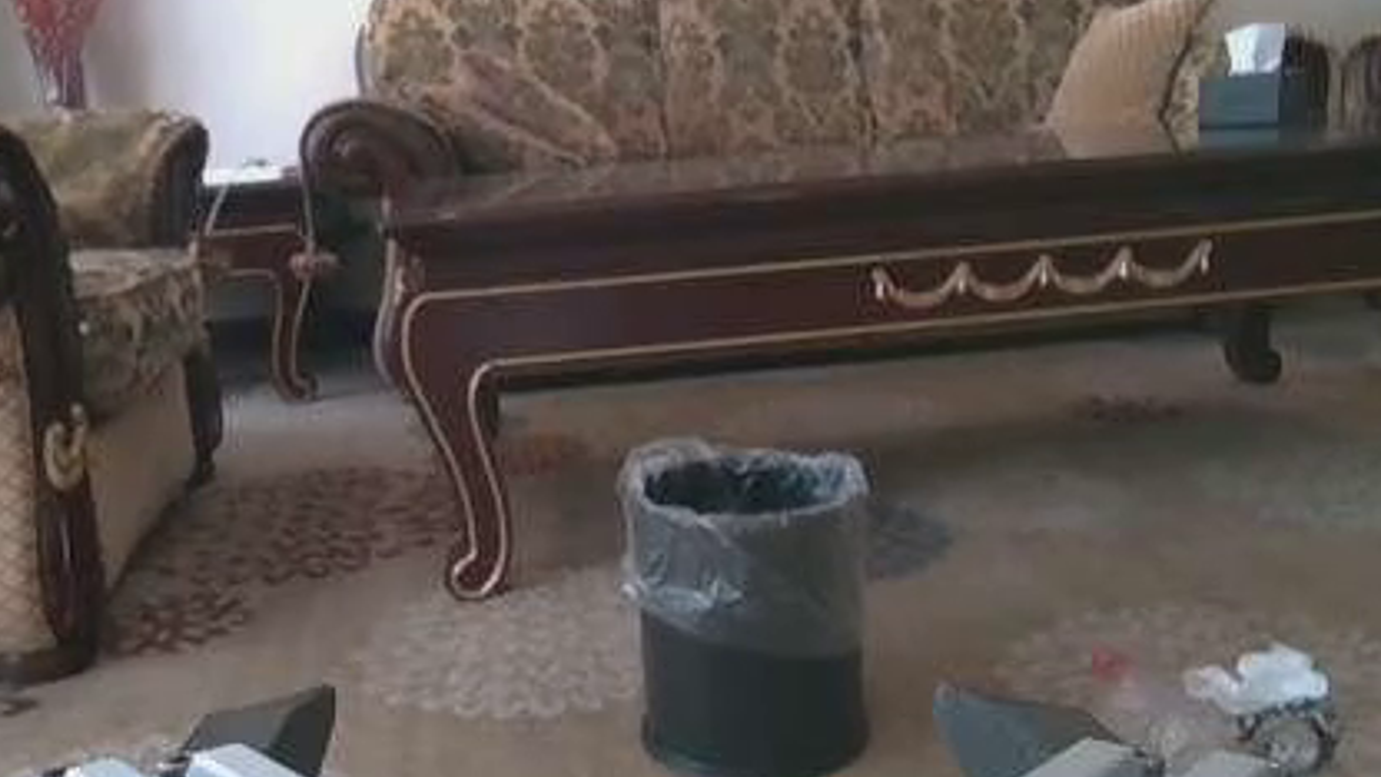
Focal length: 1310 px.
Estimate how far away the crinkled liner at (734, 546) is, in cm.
120.4
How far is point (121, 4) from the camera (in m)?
3.526
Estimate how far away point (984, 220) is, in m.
1.664
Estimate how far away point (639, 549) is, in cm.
122.9
